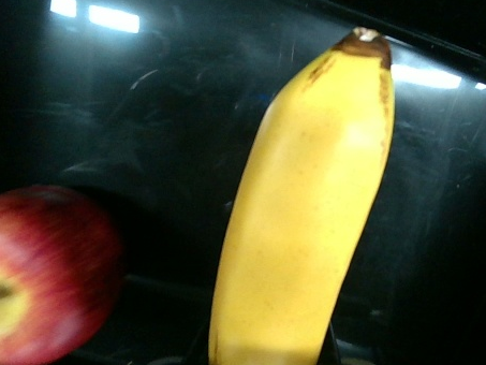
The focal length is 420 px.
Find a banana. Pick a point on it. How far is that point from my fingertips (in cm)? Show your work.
Where the fingertips would meet: at (267, 356), depth ≈ 16.4 cm
Banana: at (300, 248), depth ≈ 10.9 cm
Forward = object depth - fingertip depth = 10.9 - 16.4 = -5.5 cm
Right of the fingertips ≈ 1.2 cm
Down from the fingertips ≈ -4.9 cm
Straight-line distance = √(forward² + right² + down²) = √((-5.5)² + 1.2² + (-4.9)²) = 7.5 cm
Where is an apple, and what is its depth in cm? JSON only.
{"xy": [21, 275], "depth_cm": 14.9}
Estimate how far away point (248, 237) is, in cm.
11.2
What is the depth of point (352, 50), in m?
0.105
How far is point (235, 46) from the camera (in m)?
0.191
